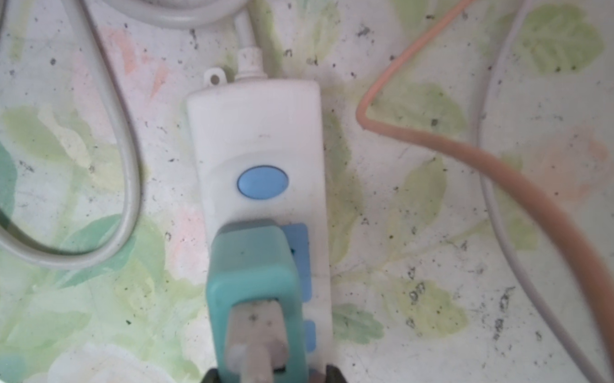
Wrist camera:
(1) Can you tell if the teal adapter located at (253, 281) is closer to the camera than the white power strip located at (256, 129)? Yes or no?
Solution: Yes.
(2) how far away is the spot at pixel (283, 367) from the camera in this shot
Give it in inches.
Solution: 3.2 in.
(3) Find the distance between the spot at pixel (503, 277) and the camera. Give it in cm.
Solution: 18.0 cm.
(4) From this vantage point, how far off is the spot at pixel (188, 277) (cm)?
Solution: 15.1 cm.
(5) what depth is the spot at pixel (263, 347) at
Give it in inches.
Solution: 2.8 in.
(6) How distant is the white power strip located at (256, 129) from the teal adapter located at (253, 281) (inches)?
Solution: 2.2 in.
